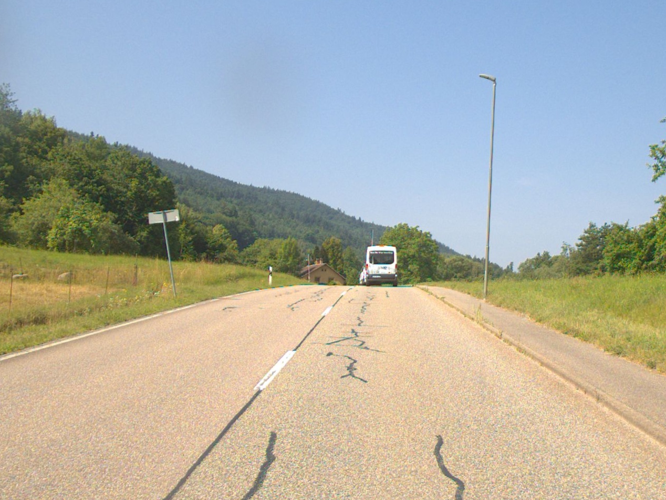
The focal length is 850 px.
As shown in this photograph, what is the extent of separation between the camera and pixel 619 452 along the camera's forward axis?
660 cm

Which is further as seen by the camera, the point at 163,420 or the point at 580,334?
the point at 580,334

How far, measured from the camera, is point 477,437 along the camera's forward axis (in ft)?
23.6

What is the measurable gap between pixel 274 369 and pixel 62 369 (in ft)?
8.91

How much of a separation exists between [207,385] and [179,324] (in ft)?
27.6

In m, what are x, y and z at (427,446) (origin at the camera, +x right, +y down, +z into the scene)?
(0.76, 1.52, 6.83)

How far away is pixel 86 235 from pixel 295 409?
173 ft

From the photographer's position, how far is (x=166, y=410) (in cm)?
837

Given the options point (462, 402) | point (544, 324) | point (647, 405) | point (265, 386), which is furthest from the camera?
point (544, 324)

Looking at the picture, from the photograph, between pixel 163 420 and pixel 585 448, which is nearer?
pixel 585 448

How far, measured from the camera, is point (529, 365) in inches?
472

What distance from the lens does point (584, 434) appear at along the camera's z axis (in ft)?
24.1

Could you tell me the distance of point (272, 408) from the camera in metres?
8.55

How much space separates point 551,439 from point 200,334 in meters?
9.86

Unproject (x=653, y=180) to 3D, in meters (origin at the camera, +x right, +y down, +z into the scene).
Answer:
(10.87, -2.26, 28.06)

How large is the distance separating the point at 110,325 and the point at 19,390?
27.2ft

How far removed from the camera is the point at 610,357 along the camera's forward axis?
41.2 feet

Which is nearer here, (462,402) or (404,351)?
(462,402)

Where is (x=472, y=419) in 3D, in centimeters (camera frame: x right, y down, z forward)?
(133, 153, 795)

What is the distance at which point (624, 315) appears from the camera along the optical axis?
16600mm

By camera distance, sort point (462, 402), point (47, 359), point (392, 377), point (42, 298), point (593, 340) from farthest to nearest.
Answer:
point (42, 298), point (593, 340), point (47, 359), point (392, 377), point (462, 402)

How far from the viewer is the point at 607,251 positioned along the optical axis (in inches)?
2130

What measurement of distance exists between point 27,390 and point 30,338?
5.44 metres
